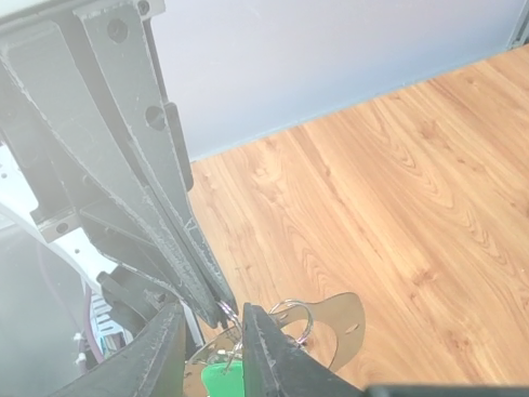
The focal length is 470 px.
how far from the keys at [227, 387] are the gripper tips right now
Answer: 4.7 cm.
